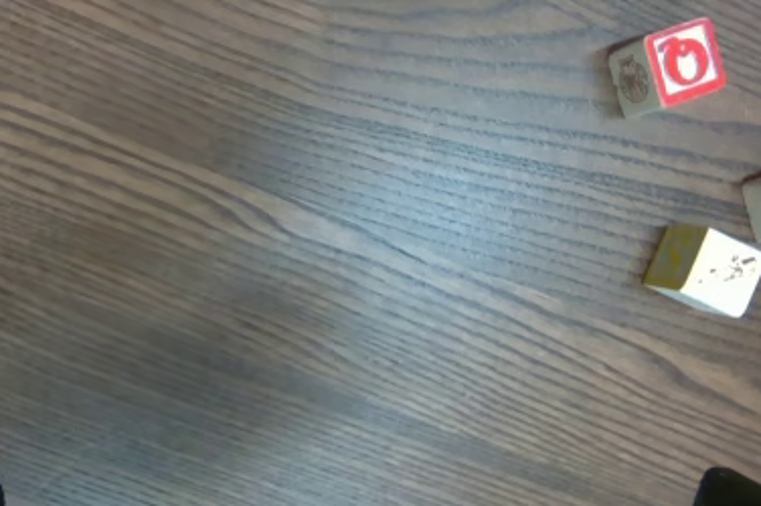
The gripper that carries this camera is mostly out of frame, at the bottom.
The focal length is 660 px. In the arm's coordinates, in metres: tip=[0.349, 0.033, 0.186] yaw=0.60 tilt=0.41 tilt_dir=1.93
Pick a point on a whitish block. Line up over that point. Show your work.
Whitish block: at (705, 268)
Where the gripper would land: (285, 323)
Error right in the picture ≈ 0.173 m
Error up in the picture ≈ 0.027 m
Picture right, in the arm's axes = (cos(yaw), sin(yaw)) = (cos(0.60), sin(0.60)) = (0.825, 0.565)
Picture up, in the arm's axes = (-sin(yaw), cos(yaw)) = (-0.565, 0.825)
Move = error right × picture right + error up × picture up = 0.173 × (0.825, 0.565) + 0.027 × (-0.565, 0.825) = (0.127, 0.120) m
Target = tip + move = (0.349, 0.033) + (0.127, 0.120) = (0.476, 0.153) m
Length of the move = √(0.127² + 0.120²) = 0.175 m
Lined up before the move (within 0.02 m)? 0.175 ≥ 0.02, so no
